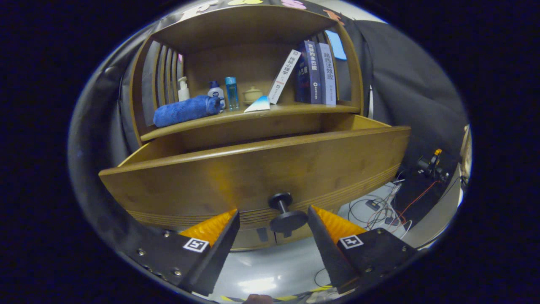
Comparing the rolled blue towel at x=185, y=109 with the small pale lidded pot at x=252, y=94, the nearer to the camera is the rolled blue towel.
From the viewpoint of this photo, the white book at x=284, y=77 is 367 mm away.
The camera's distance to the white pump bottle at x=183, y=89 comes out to 356 mm.
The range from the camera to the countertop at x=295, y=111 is 257 mm.
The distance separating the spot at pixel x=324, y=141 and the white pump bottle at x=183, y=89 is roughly 508 mm.
